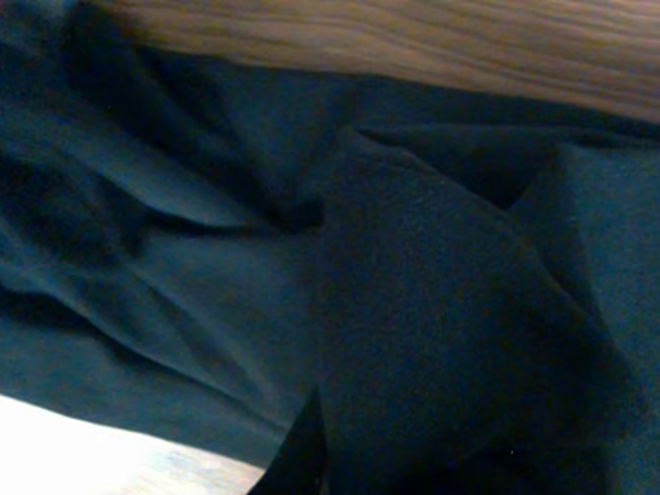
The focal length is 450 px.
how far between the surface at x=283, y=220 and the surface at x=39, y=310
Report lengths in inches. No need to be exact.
Looks like 6 inches.
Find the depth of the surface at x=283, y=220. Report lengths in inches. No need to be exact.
Roughly 7 inches from the viewpoint.
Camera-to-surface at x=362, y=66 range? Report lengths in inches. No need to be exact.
About 7 inches.
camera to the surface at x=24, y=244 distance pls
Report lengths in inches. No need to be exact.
I'd say 9 inches.
